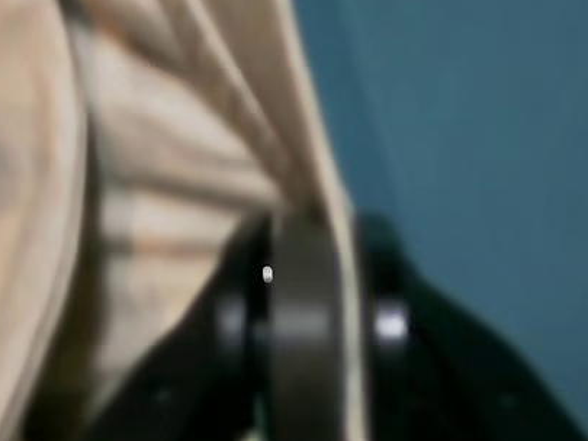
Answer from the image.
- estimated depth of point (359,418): 93 mm.
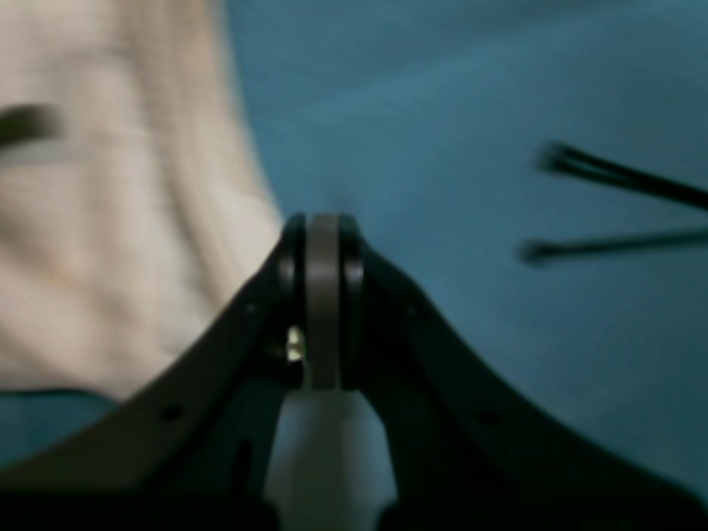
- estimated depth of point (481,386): 64 mm.
